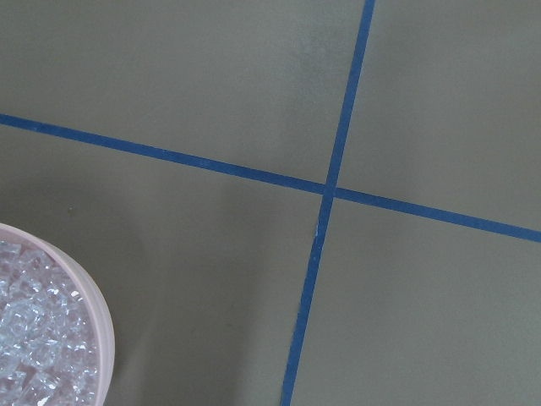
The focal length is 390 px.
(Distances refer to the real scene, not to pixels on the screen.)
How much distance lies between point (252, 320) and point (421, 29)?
32.7 cm

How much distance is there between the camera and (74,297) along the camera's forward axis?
1.017ft

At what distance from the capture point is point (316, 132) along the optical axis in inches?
14.81

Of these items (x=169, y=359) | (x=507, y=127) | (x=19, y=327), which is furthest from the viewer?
(x=507, y=127)

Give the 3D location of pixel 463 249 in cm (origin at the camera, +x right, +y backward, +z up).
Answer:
(17.7, -36.1, -4.4)

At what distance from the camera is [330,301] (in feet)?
1.167

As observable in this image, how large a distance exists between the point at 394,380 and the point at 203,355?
171mm

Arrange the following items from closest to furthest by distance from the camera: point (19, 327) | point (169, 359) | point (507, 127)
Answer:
1. point (19, 327)
2. point (169, 359)
3. point (507, 127)

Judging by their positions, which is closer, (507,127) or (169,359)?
(169,359)

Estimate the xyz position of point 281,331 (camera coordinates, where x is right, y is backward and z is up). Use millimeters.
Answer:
(9, -353, -117)

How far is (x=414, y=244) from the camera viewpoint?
14.23 inches

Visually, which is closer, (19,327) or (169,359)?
(19,327)

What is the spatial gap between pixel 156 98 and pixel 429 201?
28.0cm

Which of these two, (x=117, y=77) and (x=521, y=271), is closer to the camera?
(x=521, y=271)

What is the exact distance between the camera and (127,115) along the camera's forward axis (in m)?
0.380

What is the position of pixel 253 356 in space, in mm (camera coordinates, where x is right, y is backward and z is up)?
(-16, -350, -139)

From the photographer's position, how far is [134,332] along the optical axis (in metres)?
0.353

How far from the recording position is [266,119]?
1.241ft

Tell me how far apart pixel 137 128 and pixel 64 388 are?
0.759ft

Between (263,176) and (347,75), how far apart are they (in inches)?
5.11

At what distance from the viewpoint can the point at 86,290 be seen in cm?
26.4

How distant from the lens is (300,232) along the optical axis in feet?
1.194

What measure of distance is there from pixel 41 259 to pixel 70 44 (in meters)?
0.218
